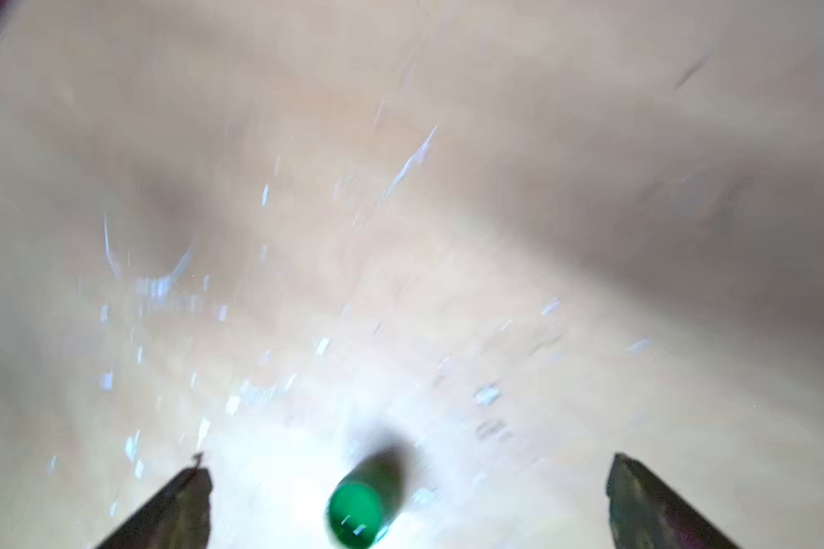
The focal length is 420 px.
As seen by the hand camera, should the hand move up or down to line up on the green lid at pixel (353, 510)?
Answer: down
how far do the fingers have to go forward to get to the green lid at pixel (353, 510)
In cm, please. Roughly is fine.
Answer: approx. 7 cm
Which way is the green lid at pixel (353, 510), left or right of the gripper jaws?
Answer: left
